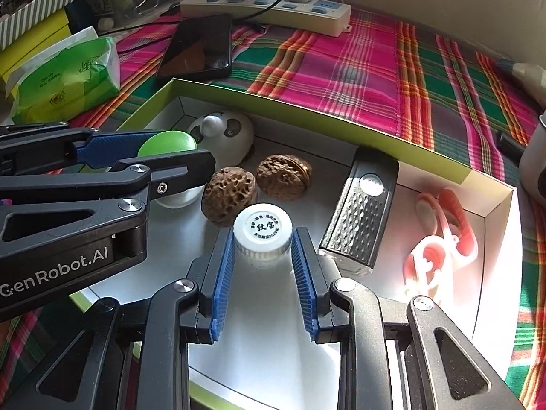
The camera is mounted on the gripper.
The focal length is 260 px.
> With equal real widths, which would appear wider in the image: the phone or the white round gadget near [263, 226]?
The white round gadget.
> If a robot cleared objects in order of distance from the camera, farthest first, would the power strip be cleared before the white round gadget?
Yes.
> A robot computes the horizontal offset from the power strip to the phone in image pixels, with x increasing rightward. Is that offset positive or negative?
Negative.
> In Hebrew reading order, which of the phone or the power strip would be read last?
The phone.
